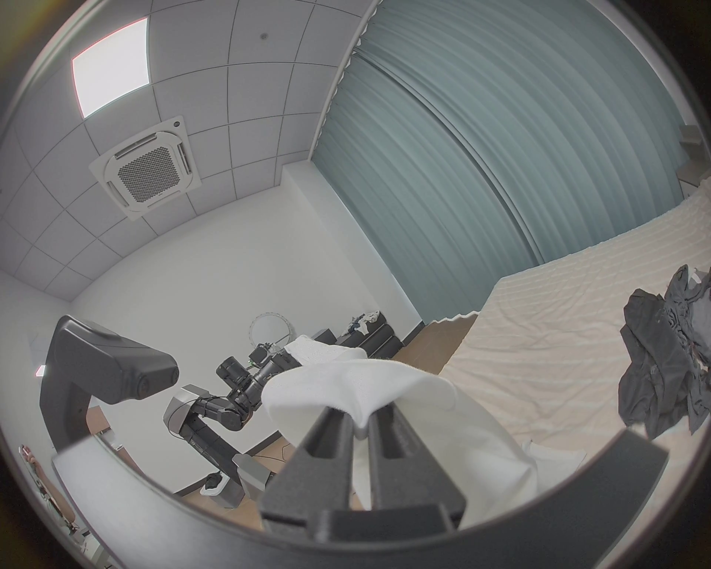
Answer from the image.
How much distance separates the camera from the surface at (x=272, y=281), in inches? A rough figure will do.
approx. 90 inches
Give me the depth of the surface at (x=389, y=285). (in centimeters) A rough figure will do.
approx. 243 centimeters
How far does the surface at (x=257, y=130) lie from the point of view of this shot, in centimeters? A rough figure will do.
approx. 156 centimeters
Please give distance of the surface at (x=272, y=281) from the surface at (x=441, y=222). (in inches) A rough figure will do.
approx. 79 inches
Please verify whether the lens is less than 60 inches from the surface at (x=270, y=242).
no
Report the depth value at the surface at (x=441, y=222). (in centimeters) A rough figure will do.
approx. 165 centimeters
